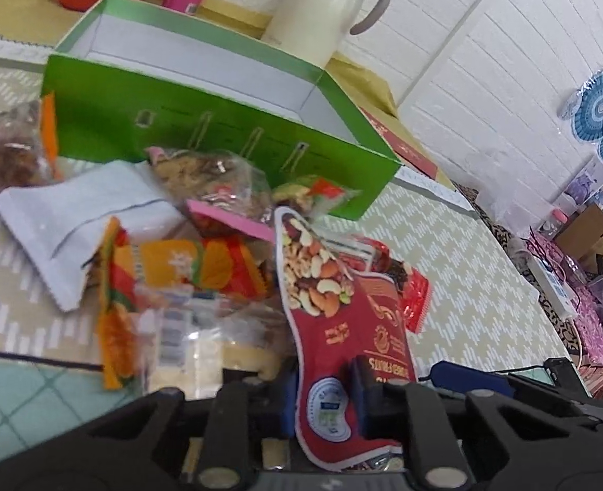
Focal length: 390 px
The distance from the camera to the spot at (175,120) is 9.0in.
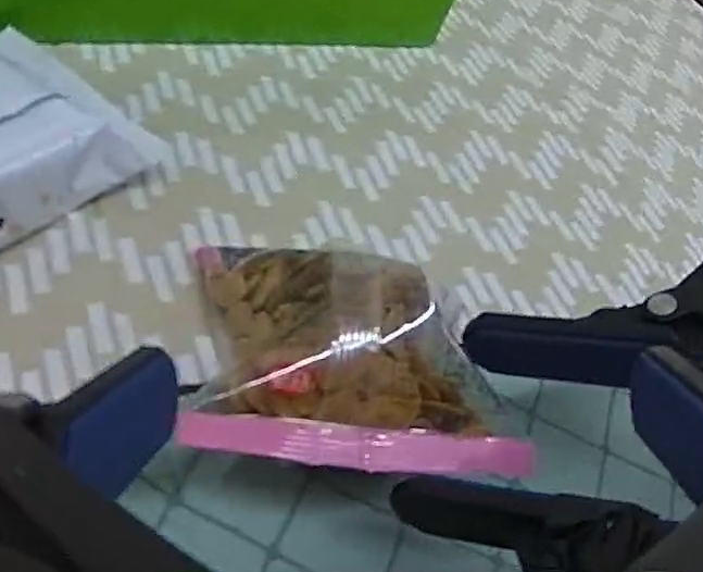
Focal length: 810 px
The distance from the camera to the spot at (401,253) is 10.5in.
